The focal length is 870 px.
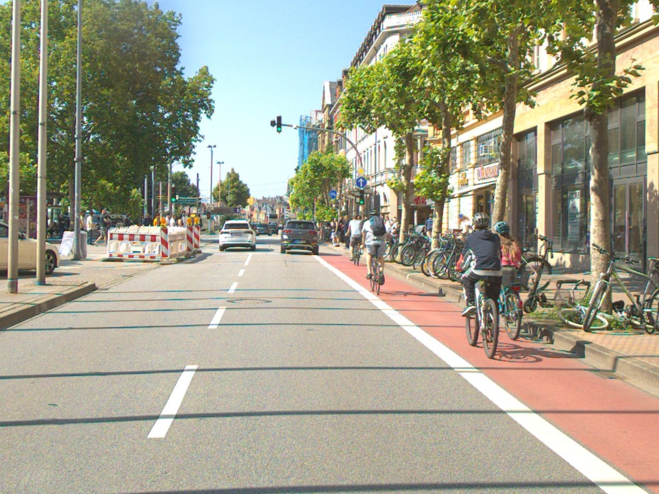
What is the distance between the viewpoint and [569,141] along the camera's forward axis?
1160 inches

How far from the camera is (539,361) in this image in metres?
10.0

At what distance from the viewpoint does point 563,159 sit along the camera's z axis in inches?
1118

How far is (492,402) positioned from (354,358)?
235 cm

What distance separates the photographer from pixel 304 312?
14424 millimetres

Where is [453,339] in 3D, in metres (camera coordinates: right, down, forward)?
(1.65, 1.16, 11.66)

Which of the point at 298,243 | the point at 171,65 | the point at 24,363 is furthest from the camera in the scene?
the point at 171,65

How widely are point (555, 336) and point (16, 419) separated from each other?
7575mm

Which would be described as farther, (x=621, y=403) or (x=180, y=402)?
(x=621, y=403)

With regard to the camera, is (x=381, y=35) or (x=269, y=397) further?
(x=381, y=35)

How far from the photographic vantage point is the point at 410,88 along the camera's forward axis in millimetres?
24298

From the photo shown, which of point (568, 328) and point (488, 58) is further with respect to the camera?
point (488, 58)

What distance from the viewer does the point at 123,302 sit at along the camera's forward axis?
15812 millimetres

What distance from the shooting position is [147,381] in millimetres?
8228

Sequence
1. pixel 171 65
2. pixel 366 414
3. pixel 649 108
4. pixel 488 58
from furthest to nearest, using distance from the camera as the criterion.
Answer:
pixel 171 65
pixel 649 108
pixel 488 58
pixel 366 414

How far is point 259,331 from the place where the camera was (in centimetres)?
1167

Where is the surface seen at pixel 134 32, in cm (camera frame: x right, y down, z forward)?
(-1458, -1531, 6406)

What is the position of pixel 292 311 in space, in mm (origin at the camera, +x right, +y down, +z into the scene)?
(-606, 1003, 14163)

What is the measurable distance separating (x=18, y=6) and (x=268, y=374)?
1037 centimetres

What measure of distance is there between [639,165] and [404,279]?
668cm

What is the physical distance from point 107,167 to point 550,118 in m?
37.6

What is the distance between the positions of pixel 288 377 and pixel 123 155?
52640 millimetres

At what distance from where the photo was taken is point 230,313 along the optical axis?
13.9 m
